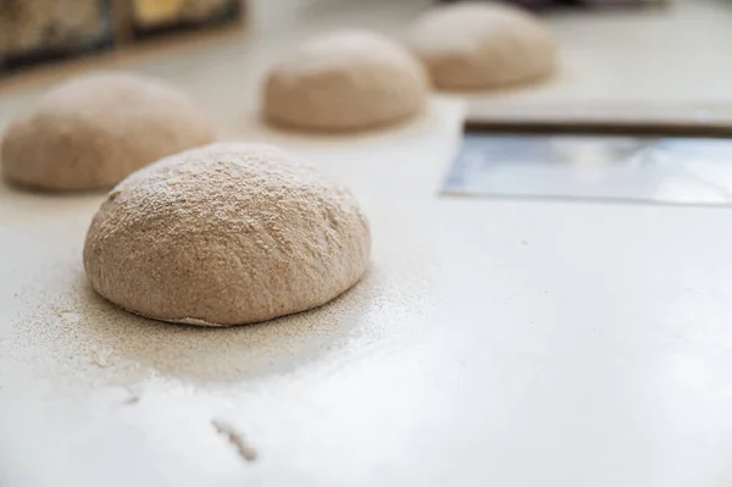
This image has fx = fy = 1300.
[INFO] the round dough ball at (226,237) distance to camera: 83.4 centimeters
